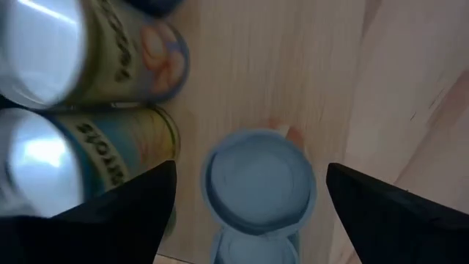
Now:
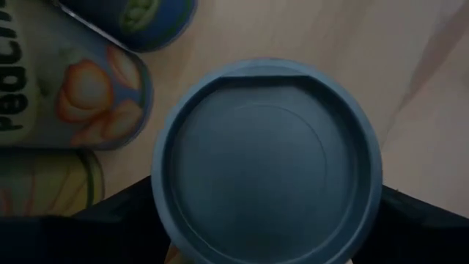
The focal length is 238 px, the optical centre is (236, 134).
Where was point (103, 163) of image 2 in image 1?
[170, 110]
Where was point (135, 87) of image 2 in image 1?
[175, 41]
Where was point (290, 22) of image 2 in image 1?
out of view
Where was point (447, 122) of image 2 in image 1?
out of view
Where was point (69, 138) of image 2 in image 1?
[151, 86]
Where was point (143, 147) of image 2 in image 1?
[195, 87]
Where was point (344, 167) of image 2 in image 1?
moved
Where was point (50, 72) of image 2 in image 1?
[134, 34]
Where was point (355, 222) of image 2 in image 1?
on the gripper
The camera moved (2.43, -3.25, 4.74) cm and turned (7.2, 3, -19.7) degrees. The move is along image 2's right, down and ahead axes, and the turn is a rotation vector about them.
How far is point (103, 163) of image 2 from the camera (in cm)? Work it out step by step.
Match in image 1: (170, 110)
Lens distortion: small
Corrected for the turn = (170, 110) rotated by (-7.2, -3, 19.7) degrees = (164, 116)
Disparity in x = 164 - 103 = 61 px
Pixels from centre = 164 - 236 = -72 px
Depth = (focal length · move right - pixels from centre · move ahead) / disparity = (238 · 2.43 - (-72) · 4.74) / 61 = (578.34 - (-341.28)) / 61 = 919.62 / 61 = 15.1 cm
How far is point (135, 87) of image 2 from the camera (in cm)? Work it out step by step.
Match in image 1: (175, 41)
Lens distortion: small
Corrected for the turn = (175, 41) rotated by (-7.2, -3, 19.7) degrees = (194, 56)
Disparity in x = 194 - 135 = 59 px
Pixels from centre = 194 - 236 = -42 px
Depth = (focal length · move right - pixels from centre · move ahead) / disparity = (238 · 2.43 - (-42) · 4.74) / 59 = (578.34 - (-199.08)) / 59 = 777.42 / 59 = 13.2 cm
